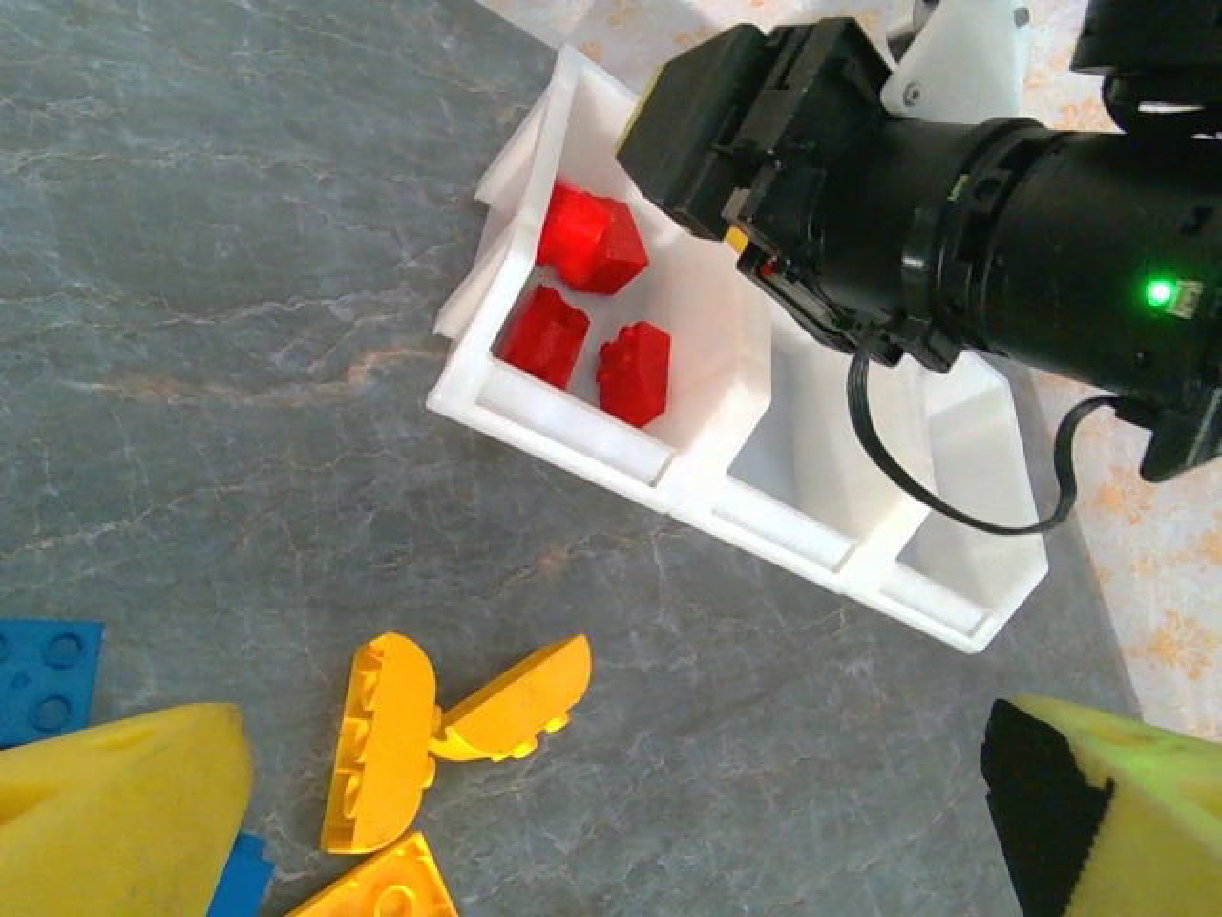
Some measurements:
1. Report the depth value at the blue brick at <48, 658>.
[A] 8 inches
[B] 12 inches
[A] 8 inches
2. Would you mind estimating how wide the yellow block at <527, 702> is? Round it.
1 inch
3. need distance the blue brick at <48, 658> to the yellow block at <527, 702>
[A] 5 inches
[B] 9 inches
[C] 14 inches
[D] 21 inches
[A] 5 inches
